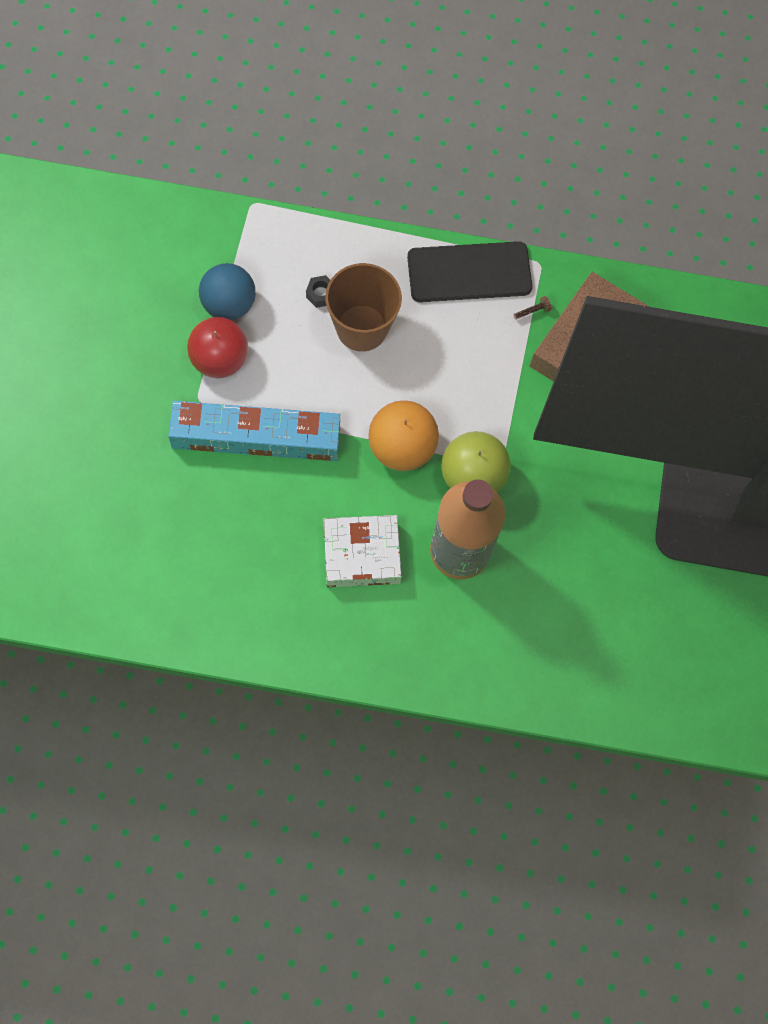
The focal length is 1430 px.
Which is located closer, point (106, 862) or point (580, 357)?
point (580, 357)

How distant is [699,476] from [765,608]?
0.553 ft

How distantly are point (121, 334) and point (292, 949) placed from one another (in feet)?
3.384

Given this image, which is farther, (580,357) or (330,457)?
(330,457)

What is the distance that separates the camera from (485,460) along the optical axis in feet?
5.209

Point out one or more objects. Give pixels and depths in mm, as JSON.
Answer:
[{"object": "bolt", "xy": [537, 307], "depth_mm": 1714}, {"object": "cup", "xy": [363, 305], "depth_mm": 1714}]

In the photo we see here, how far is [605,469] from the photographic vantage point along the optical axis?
1.667m

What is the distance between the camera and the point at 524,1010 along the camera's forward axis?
218.7cm

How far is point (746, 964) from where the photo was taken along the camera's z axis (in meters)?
2.221

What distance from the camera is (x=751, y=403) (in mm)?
1396

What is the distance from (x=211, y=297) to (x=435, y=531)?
385 millimetres

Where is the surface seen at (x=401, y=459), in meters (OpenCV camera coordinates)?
(0.020, -0.059, 1.602)

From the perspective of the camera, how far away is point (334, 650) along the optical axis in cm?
158.8

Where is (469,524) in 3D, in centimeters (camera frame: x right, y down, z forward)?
(8.8, 1.3, 146.7)

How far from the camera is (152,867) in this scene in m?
2.230

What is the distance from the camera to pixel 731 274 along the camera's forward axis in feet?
8.501

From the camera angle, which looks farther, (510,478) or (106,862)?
(106,862)

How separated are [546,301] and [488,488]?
364 mm
